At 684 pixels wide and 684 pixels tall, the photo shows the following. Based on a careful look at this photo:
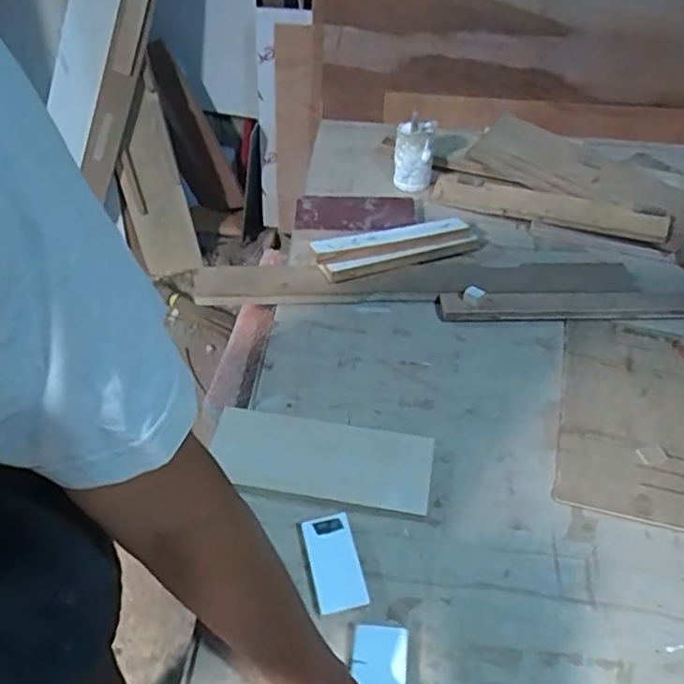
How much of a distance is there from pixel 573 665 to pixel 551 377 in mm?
330

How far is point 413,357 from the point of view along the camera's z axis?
0.81 m

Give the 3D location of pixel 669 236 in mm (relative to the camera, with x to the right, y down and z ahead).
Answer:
(484, -156, 913)

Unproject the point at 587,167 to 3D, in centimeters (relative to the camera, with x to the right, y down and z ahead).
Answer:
(39.6, -28.2, 99.7)

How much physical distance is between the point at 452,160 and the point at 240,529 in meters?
0.82

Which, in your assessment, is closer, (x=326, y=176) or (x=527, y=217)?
(x=527, y=217)

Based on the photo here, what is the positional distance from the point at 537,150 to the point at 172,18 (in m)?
1.11

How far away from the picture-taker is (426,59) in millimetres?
1441

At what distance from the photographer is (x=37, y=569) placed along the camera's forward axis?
446 mm

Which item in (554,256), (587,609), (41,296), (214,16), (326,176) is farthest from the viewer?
(214,16)

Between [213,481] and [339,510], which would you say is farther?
[339,510]

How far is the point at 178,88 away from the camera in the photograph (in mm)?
1683

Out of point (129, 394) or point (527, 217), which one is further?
point (527, 217)

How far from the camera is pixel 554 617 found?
602 millimetres

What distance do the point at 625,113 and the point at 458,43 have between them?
464 millimetres

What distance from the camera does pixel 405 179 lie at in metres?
1.01

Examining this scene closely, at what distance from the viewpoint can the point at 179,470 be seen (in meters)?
0.35

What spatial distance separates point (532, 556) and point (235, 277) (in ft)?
1.72

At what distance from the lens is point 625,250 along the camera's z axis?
92.1cm

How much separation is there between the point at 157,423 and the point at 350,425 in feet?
1.47

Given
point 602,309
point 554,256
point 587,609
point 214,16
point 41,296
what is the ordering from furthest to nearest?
point 214,16, point 554,256, point 602,309, point 587,609, point 41,296

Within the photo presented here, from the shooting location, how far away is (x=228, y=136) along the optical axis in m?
1.87

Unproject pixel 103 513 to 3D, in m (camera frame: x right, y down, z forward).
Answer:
(-0.133, 0.096, 0.350)
